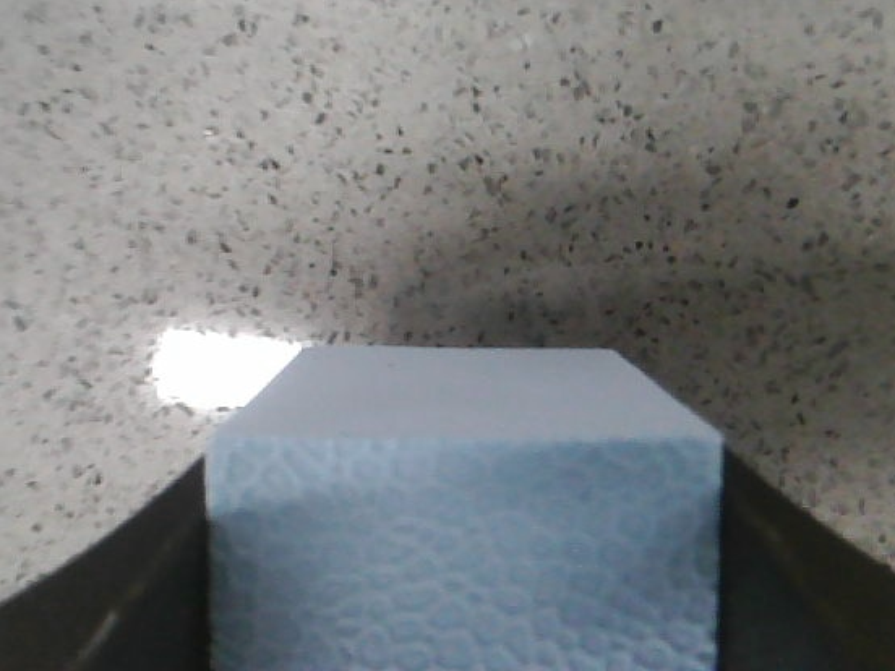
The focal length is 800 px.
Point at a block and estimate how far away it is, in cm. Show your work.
Position in the image: (462, 509)
Edges: (206, 508), (719, 508)
Apparent size = 719 - 206 = 513 px
Real size ≈ 5.8 cm
Depth = focal length · real size / apparent size = 800 · 5.8 / 513 = 9.0 cm
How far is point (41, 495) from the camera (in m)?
0.186
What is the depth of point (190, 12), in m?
0.172
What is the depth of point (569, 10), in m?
0.166
